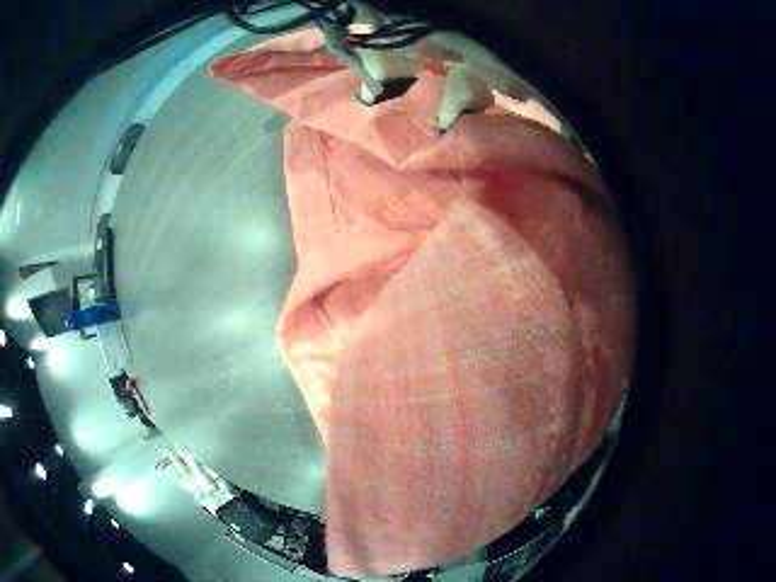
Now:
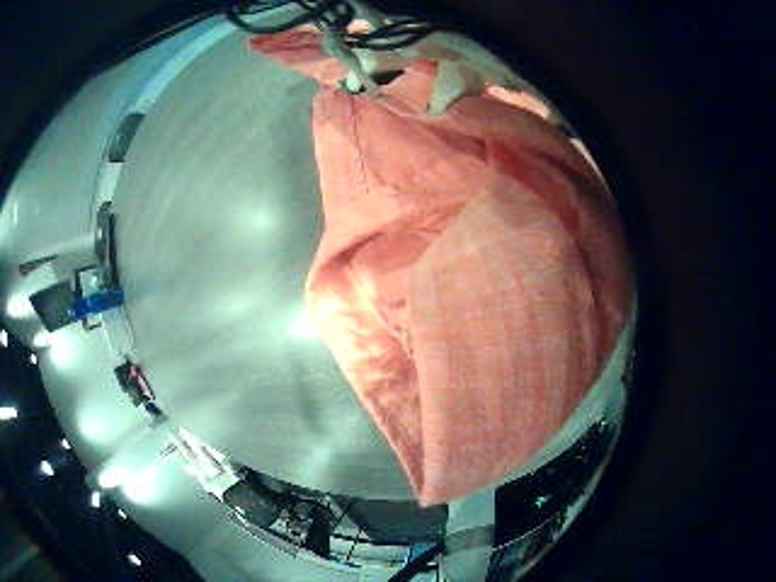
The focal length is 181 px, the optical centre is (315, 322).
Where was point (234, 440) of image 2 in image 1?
[227, 460]
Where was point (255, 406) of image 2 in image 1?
[250, 429]
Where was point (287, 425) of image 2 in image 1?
[283, 450]
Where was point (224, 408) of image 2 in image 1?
[218, 428]
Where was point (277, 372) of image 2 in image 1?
[273, 397]
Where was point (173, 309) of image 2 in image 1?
[170, 326]
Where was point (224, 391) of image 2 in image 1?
[219, 412]
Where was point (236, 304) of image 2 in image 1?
[232, 326]
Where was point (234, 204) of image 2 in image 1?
[231, 225]
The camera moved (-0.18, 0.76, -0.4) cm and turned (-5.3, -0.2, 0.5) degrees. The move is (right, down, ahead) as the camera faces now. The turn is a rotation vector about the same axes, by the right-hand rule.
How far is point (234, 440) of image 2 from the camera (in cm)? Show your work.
In image 1: (227, 460)
Lens distortion: too large to triangulate
Depth ≈ 30.8 cm
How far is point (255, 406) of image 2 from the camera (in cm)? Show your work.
In image 1: (250, 429)
Lens distortion: too large to triangulate
Depth ≈ 22.2 cm
